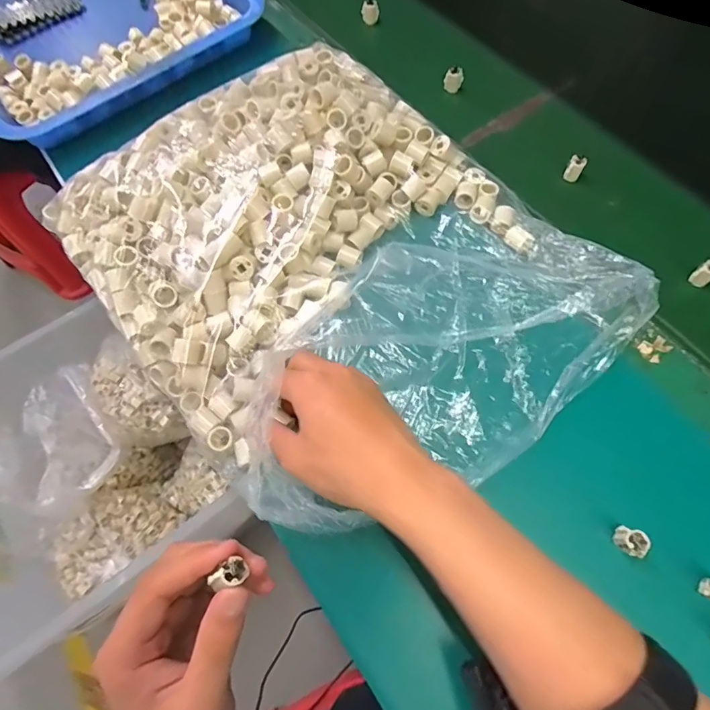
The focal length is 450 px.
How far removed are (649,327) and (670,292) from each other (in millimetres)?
59

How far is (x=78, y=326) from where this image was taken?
83.2 centimetres

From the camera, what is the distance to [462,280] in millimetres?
403

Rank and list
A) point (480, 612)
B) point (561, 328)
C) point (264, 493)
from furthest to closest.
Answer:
point (561, 328), point (264, 493), point (480, 612)

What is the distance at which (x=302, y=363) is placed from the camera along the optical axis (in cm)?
30.4

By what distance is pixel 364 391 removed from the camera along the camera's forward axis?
296mm

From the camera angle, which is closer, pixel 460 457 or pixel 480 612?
pixel 480 612

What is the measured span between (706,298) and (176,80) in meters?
0.607

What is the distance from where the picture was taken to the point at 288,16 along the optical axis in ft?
1.897

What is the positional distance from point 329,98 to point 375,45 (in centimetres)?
21.6

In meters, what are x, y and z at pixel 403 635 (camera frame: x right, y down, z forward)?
(0.035, 0.204, 0.329)

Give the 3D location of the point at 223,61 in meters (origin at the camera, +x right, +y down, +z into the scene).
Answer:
(-0.170, -0.379, 0.582)

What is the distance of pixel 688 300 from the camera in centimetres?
40.4

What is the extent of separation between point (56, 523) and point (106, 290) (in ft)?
2.211

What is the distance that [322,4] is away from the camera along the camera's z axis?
61.0 centimetres

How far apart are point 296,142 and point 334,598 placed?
379 millimetres

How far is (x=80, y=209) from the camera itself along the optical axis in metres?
0.390

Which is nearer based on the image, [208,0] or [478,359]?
[478,359]

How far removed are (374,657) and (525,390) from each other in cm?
22.7

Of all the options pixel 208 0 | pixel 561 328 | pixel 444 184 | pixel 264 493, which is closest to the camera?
pixel 264 493

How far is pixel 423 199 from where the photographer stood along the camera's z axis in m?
0.425

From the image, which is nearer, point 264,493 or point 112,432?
point 264,493

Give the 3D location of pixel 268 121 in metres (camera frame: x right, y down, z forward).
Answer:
(-0.080, -0.216, 0.417)
